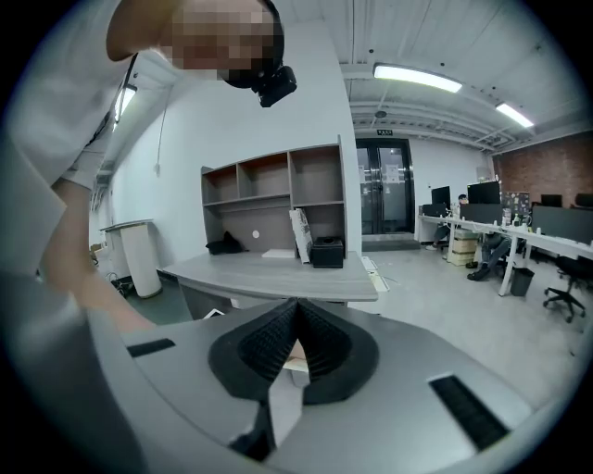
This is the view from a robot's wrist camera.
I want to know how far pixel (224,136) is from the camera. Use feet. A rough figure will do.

~3 ft

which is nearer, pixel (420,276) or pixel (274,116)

pixel (274,116)

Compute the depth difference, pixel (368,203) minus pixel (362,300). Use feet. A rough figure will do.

~9 ft

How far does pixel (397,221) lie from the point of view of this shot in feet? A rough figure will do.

~10 ft

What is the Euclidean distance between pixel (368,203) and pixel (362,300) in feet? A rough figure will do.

~11 ft

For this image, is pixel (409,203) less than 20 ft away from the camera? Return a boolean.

true

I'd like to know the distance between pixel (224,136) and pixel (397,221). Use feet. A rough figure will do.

~12 ft

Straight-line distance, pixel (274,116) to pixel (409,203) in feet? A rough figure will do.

~12 ft

